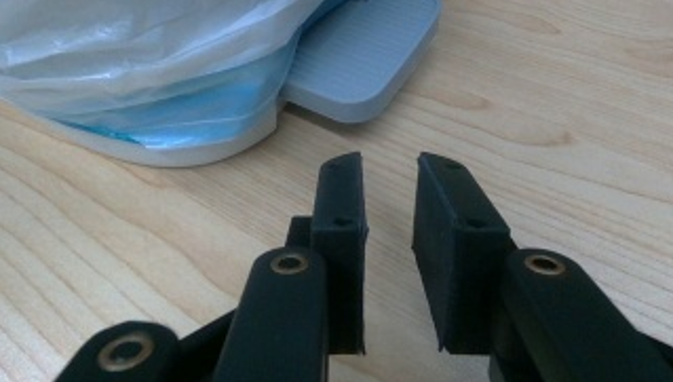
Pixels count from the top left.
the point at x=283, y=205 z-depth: 16.3 centimetres
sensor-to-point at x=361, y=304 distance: 8.0 centimetres
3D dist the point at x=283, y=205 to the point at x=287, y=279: 9.5 centimetres
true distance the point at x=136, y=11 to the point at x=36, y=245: 9.8 centimetres
